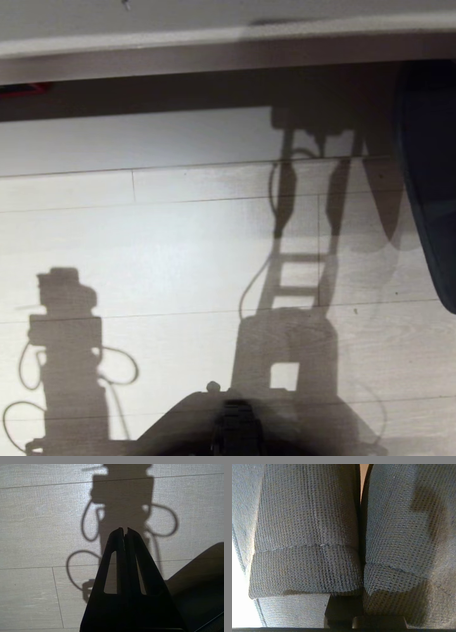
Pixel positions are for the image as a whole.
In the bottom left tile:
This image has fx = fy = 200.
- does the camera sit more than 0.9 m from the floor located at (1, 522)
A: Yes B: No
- B
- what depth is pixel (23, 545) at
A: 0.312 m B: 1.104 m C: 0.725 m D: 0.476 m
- D
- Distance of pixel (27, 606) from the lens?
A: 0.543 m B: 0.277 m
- A
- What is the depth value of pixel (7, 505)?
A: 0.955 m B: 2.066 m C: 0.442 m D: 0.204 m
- C
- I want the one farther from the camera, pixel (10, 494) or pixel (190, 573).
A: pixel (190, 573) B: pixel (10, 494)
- A
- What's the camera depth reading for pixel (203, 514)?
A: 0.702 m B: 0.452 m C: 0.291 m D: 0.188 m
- B
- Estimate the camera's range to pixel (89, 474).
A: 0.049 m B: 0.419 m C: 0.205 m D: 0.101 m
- B
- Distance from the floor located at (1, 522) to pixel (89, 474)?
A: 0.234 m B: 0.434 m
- A
